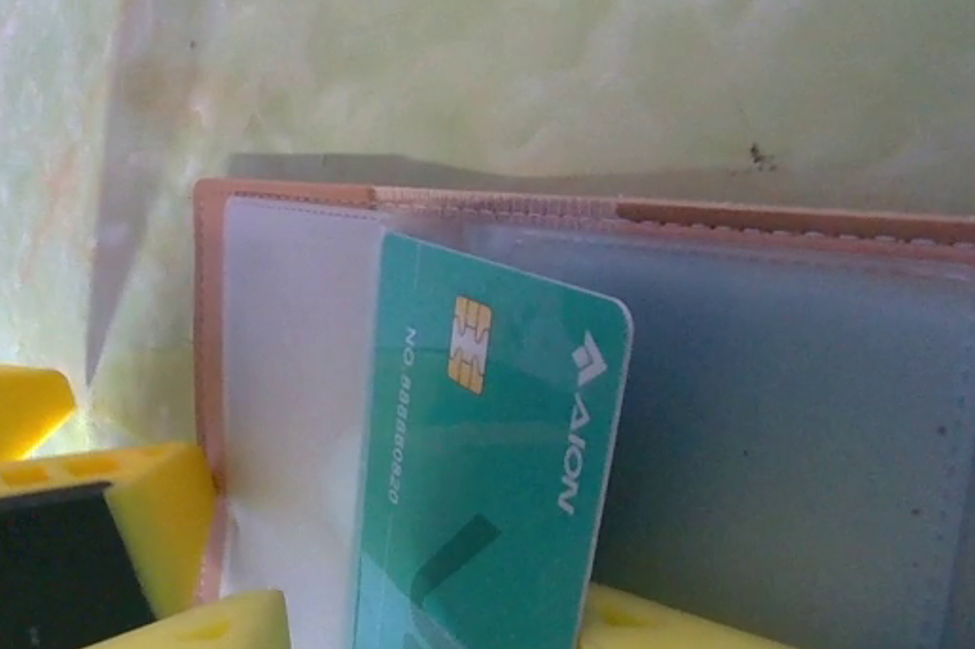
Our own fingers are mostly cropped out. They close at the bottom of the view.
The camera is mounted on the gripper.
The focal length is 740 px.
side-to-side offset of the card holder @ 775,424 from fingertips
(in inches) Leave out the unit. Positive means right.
1.5
